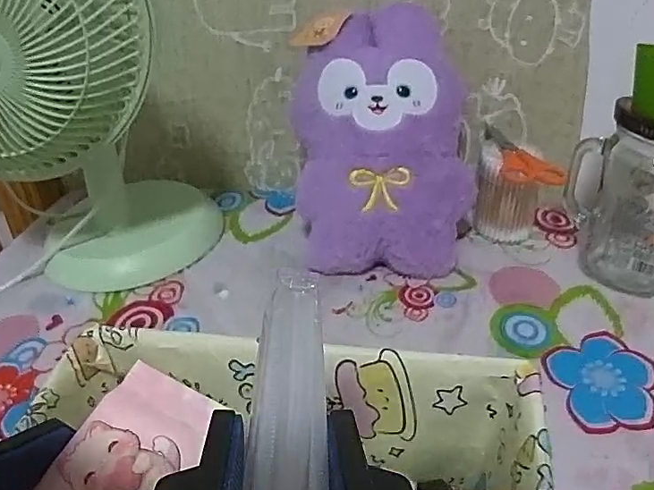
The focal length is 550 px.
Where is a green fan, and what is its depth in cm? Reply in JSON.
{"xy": [12, 4], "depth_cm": 26.8}
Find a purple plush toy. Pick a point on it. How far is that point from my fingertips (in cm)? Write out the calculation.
Where the fingertips would meet: pixel (284, 440), depth ~ 12.9 cm
Purple plush toy: pixel (385, 187), depth ~ 38.5 cm
Forward = object depth - fingertip depth = 38.5 - 12.9 = 25.6 cm
Right of the fingertips ~ 7.4 cm
Down from the fingertips ~ -10.9 cm
Distance = sqrt(forward**2 + right**2 + down**2) = sqrt(25.6**2 + 7.4**2 + (-10.9)**2) = 28.8 cm
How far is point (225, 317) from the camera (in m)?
0.398
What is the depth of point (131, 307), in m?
0.416
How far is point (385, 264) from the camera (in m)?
0.424
